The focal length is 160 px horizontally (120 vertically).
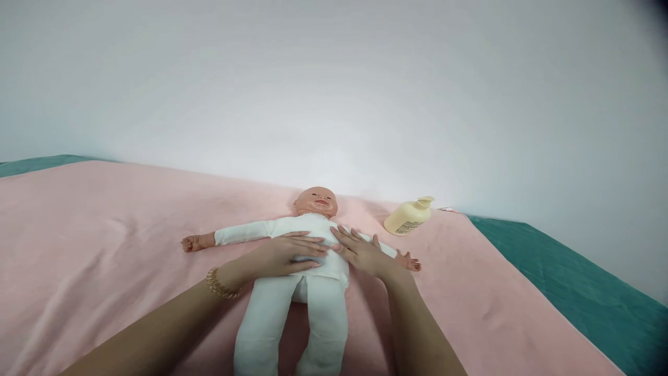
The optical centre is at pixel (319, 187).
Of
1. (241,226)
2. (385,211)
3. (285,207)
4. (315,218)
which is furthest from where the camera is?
(385,211)

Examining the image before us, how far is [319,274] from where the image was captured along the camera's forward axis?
0.269 metres

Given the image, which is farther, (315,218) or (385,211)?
(385,211)

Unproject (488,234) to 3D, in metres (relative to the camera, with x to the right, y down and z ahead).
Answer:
(0.571, 0.209, 0.557)

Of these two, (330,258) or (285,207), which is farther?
(285,207)

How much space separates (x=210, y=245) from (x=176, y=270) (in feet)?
0.216

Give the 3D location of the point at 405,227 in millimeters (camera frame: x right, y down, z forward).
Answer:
(222, 137, 425)

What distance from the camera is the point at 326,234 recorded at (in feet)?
1.187

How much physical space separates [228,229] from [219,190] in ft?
0.720

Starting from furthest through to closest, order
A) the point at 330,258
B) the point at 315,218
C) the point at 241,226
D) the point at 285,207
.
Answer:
the point at 285,207, the point at 315,218, the point at 241,226, the point at 330,258

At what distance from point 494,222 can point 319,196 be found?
0.749 metres

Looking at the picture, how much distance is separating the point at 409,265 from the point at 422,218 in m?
0.141

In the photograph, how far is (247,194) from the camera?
0.497 meters

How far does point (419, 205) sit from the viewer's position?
0.393 m

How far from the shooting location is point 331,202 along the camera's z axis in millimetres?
409

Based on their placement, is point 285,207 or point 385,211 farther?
point 385,211

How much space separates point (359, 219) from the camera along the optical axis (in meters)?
0.495

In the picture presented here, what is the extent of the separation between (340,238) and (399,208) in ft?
0.631

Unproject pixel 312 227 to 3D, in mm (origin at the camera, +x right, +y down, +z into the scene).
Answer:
(-15, 120, 369)

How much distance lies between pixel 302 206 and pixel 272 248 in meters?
0.158

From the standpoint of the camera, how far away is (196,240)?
325 mm

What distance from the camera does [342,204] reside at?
54.7cm

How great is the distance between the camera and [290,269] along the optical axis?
10.33 inches
